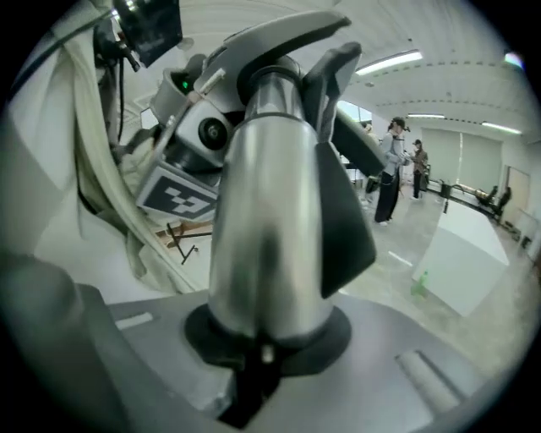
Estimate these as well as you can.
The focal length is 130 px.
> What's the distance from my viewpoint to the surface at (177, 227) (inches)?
Somewhere near 75.8 in.
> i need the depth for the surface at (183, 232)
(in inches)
That's 80.3 in.
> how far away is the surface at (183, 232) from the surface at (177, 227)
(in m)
Around 0.149 m, point to point.
